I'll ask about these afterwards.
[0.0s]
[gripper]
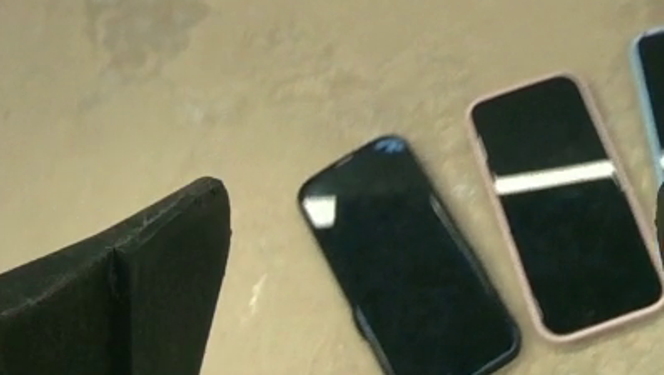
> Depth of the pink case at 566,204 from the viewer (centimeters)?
39.4 cm
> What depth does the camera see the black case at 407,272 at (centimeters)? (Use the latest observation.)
40.9 cm
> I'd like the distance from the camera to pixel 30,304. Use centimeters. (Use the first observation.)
9.1 cm
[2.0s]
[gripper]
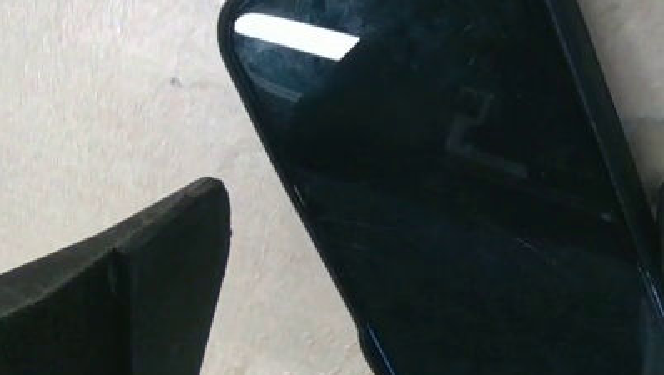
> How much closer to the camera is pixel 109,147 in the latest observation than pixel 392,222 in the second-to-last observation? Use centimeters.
21.5 cm
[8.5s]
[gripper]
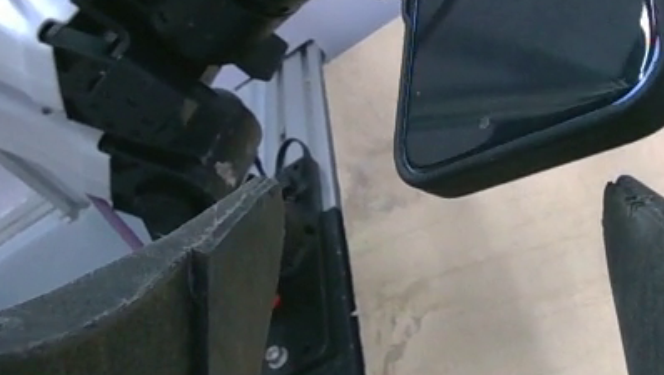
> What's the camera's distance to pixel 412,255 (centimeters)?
45.6 cm
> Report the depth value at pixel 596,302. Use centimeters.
35.0 cm
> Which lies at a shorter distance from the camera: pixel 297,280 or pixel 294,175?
Pixel 297,280
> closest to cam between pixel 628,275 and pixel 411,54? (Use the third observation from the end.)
Pixel 628,275
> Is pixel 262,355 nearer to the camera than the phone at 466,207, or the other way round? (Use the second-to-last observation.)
The phone at 466,207
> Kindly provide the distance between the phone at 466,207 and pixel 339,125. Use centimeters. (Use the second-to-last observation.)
3.2 cm
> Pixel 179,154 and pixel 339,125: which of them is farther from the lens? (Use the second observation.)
Pixel 179,154
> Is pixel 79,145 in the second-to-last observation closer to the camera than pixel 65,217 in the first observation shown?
Yes
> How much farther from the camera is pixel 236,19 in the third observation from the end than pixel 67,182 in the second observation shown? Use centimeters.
29.2 cm
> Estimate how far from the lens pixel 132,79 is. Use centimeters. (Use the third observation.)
34.9 cm
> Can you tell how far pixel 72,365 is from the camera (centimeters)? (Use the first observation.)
9.6 cm
